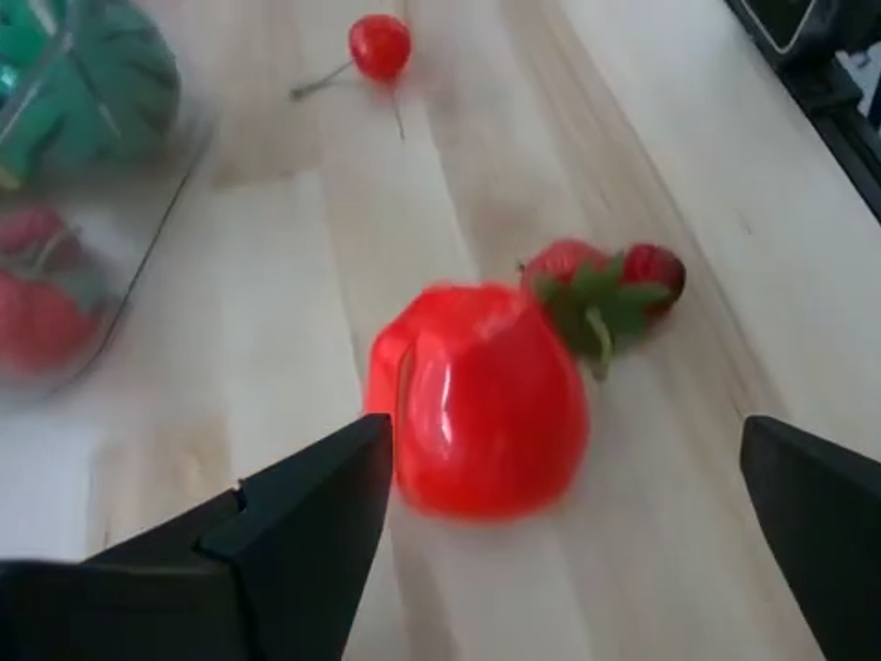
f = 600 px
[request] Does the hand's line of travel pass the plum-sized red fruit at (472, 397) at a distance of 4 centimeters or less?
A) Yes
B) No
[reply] A)
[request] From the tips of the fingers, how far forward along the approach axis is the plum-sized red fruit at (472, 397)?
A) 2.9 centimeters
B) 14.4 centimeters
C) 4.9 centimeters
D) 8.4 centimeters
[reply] A)
